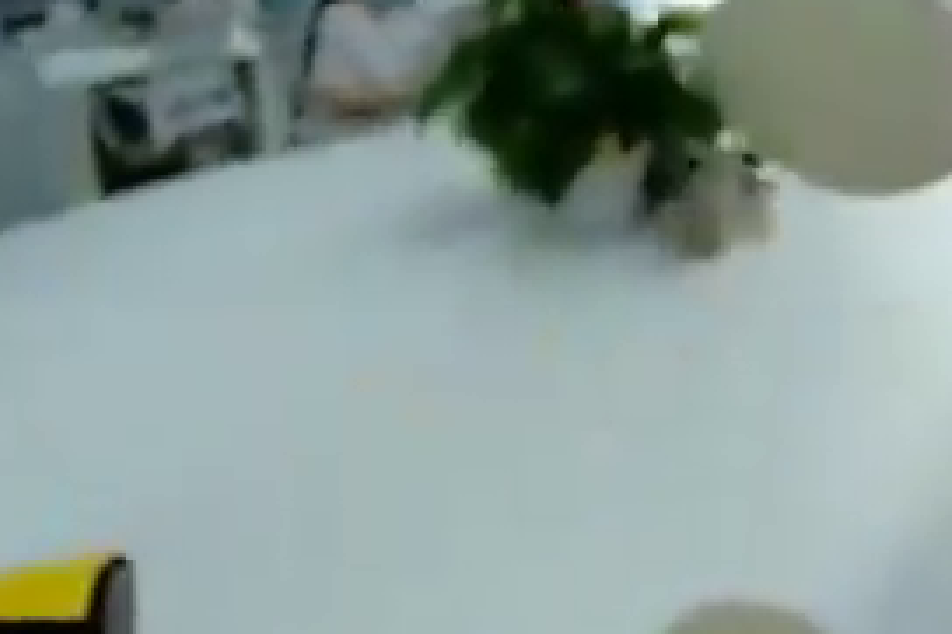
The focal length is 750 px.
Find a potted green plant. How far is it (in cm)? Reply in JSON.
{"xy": [575, 92], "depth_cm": 75.9}
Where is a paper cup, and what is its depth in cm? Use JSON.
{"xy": [855, 33], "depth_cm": 11.5}
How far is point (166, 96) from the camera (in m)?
2.56
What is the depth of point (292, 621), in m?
0.35
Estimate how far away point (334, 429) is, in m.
0.52
